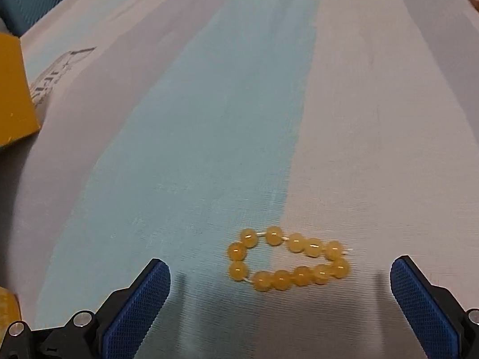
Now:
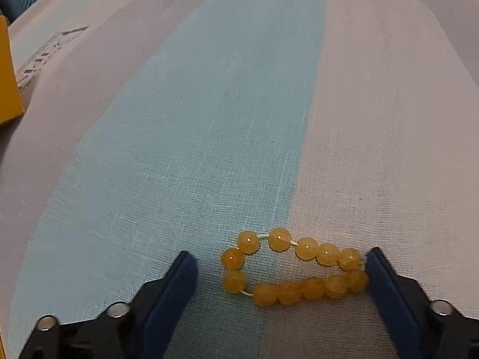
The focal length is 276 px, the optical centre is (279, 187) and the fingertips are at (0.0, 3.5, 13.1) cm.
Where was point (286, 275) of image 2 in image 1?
[279, 265]
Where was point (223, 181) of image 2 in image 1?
[226, 188]
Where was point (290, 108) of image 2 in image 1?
[282, 125]
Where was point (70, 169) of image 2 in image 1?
[89, 183]
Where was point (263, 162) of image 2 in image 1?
[259, 172]
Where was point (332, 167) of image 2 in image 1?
[318, 174]
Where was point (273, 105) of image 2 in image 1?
[267, 123]
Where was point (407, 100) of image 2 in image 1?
[389, 113]
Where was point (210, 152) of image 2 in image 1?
[213, 164]
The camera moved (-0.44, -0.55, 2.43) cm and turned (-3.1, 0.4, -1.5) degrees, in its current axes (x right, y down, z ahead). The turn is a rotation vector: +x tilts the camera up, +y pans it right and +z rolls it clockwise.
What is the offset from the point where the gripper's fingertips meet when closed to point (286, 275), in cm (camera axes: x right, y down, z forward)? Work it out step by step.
In image 1: (279, 265)
Lens distortion: small
With the camera's turn undone = (279, 265) rotated by (3.1, -0.4, 1.5) degrees = (275, 249)
Shift in y = 249 − 275 = -26 px
Pixels from centre = 249 − 187 = 62 px
Depth = (focal length × move down − pixels from centre × move ahead) ÷ shift = (276 × (-0.55) − 62 × 2.43) ÷ (-26) = (-151.8 − 150.66) ÷ (-26) = -302.46 ÷ (-26) = 11.6 cm
Right of the camera ≈ 0.3 cm
Down from the camera ≈ 3.9 cm
Offset = (right, down, depth) − fingertips = (0.3, 3.9, 11.6) − (0.0, 3.5, 13.1) = (0.3, 0.4, -1.5) cm
Is that point where the fingertips would close? yes
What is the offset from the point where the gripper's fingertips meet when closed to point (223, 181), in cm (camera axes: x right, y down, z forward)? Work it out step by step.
In image 1: (226, 188)
Lens distortion: small
With the camera's turn undone = (226, 188) rotated by (3.1, -0.4, 1.5) degrees = (224, 172)
Shift in y = 172 − 181 = -9 px, too small to triangulate
Depth by eye ≈ 13.6 cm
Right of the camera = (x − centre x) × depth ÷ focal length = (223 − 279) × 13.6 ÷ 276 = -2.8 cm
Down from the camera = (y − centre y) × depth ÷ focal length = (181 − 187) × 13.6 ÷ 276 = -0.3 cm
Offset = (right, down, depth) − fingertips = (-2.8, -0.3, 13.6) − (0.0, 3.5, 13.1) = (-2.8, -3.8, 0.5) cm
Is that point where the fingertips would close? no
